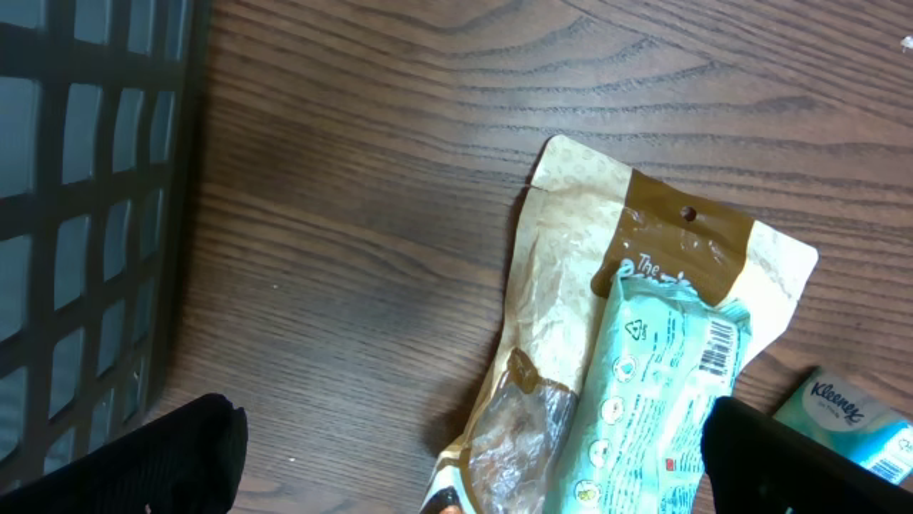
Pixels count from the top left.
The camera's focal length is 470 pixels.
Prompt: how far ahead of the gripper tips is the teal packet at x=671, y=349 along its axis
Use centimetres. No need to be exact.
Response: 10 centimetres forward.

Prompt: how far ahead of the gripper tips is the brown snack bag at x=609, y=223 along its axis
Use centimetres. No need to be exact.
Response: 13 centimetres forward.

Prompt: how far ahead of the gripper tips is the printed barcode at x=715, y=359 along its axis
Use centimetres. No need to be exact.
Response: 10 centimetres forward.

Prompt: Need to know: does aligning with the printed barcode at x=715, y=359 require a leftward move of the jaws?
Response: No

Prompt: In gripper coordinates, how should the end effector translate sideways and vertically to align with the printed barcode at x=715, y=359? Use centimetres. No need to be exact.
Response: The gripper should go 12 centimetres right and 6 centimetres down.

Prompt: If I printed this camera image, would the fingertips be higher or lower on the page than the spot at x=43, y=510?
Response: The fingertips are higher in the camera image.

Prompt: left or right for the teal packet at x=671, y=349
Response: Right!

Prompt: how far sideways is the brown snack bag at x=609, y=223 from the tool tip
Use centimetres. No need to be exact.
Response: Around 7 centimetres right.

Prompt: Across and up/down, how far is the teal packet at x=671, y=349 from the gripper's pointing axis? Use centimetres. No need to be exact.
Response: In the gripper's own frame, pointing the fingers straight at the teal packet at x=671, y=349 calls for a shift of 9 centimetres right and 5 centimetres down.

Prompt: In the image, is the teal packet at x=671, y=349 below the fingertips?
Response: No.

